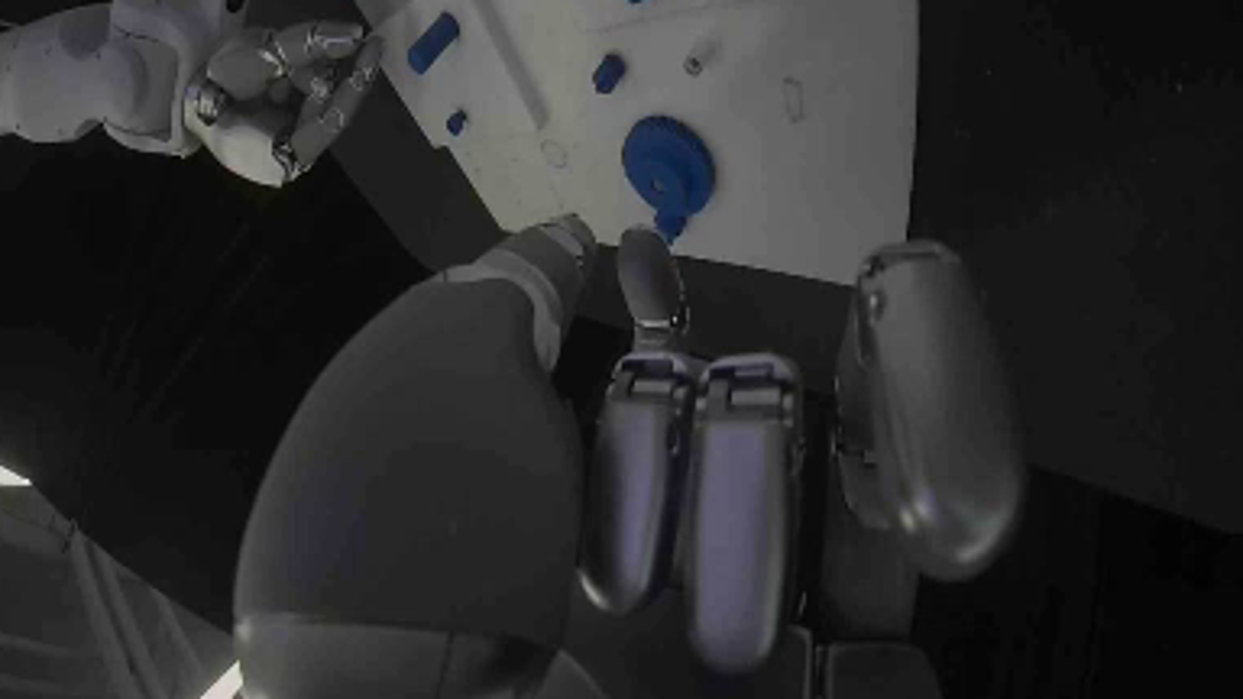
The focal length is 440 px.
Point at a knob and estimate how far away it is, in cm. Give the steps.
Pixel: (661, 156)
Endpoints: (635, 193), (711, 150)
Size in pixels = sqrt((711 - 635)^2 + (193 - 150)^2) = 87 px
Actual size: about 5.4 cm
Distance = focal length * actual size / size in pixels = 440 * 5.4 / 87 = 27.3 cm
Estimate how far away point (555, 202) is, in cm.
37.3
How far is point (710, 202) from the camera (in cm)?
27.8
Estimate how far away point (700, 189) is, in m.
0.26
